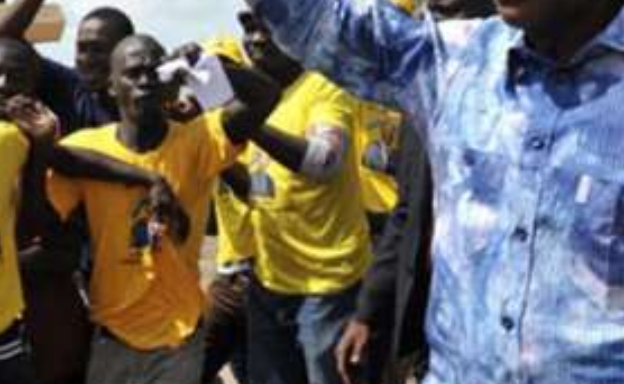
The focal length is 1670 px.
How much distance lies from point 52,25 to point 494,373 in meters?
11.2

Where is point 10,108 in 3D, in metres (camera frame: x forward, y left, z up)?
(5.50, 1.00, 0.28)

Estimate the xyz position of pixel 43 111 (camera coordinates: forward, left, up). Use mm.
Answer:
(5493, 888, 268)

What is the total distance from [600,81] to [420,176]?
2.17m

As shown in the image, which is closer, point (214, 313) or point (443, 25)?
point (443, 25)

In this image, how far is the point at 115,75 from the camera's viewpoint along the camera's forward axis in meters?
5.63

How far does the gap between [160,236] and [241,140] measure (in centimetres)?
47

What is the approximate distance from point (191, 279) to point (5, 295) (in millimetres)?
736

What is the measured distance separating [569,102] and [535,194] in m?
0.16

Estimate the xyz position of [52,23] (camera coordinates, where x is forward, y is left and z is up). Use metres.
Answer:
(13.47, 2.11, 1.37)

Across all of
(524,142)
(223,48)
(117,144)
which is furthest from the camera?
(223,48)

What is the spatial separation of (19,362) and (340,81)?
2.51 meters

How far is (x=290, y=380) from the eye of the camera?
6466 mm

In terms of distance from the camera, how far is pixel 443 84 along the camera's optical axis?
291 centimetres

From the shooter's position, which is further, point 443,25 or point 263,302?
point 263,302

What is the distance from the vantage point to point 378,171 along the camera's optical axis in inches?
301

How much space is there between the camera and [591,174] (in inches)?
101

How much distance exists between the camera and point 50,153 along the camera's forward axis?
5.46 m

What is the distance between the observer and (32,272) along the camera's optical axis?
18.6ft

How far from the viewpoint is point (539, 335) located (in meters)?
2.62

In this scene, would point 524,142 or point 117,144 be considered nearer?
point 524,142

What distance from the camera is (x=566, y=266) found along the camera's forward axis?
2.59m

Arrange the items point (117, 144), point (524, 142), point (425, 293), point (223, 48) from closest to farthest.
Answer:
point (524, 142) → point (425, 293) → point (117, 144) → point (223, 48)
